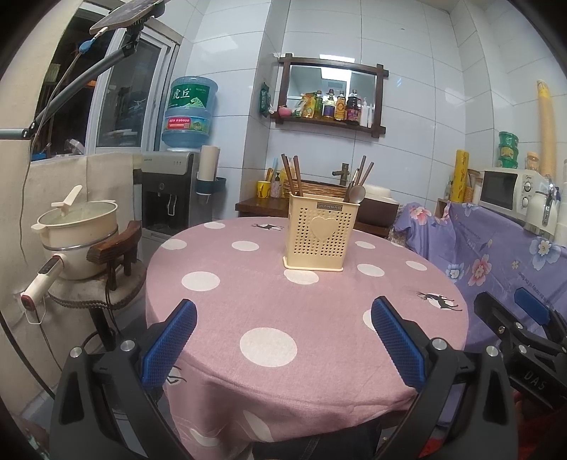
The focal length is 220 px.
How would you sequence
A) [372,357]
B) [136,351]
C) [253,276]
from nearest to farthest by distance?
1. [136,351]
2. [372,357]
3. [253,276]

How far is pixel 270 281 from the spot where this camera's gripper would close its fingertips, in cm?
27.4

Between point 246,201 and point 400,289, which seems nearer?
point 400,289

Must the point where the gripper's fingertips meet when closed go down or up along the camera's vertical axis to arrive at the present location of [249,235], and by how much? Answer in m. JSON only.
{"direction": "up", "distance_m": 0.041}

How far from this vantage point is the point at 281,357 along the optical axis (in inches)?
8.97

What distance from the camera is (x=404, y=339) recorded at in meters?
0.071

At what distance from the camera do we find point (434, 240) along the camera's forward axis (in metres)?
0.888

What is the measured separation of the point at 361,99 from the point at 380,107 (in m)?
0.150

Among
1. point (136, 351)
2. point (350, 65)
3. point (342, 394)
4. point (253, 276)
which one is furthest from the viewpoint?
point (350, 65)

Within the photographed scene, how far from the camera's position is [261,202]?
3.971 feet

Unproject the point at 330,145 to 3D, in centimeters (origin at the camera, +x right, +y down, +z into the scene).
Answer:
(31.5, -61.8, 135.0)

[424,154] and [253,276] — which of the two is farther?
[424,154]

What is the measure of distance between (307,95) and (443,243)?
1222 millimetres

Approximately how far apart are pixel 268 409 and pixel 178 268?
312 mm

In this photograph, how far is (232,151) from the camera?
3.578 feet

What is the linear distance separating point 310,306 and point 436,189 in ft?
4.857

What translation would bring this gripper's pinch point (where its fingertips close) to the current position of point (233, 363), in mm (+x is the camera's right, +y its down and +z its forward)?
(-56, 106, 77)

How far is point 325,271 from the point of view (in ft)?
1.532

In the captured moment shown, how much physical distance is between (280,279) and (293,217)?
4.85 inches

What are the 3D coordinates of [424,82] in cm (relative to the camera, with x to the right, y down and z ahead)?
(103.5, -113.7, 103.3)

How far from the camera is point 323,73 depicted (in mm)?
1197

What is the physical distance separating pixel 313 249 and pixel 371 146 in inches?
46.53

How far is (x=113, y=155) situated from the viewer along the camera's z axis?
0.741 m

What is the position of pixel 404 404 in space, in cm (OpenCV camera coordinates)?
(14.4, 20.1, 17.0)

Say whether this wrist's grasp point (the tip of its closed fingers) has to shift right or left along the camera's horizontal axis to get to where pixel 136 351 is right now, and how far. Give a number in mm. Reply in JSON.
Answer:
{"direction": "left", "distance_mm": 54}

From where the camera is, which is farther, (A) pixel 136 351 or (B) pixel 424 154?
(B) pixel 424 154

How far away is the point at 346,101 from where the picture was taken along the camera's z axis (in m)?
1.163
